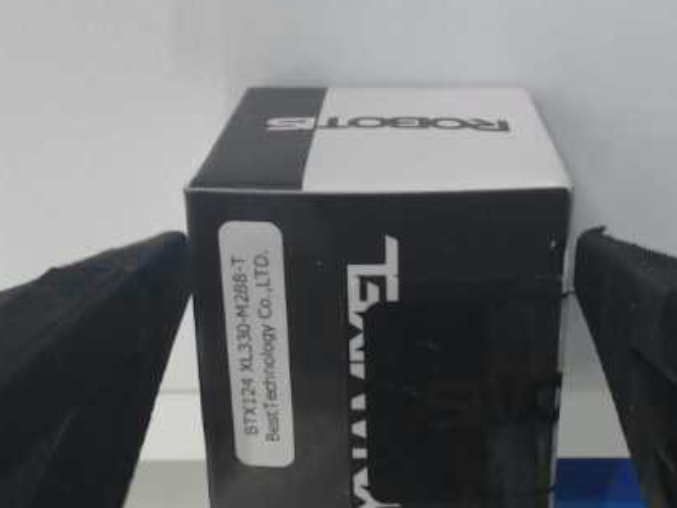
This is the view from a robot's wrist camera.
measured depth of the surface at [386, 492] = 14.7 centimetres
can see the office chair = 0
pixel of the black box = [383, 369]
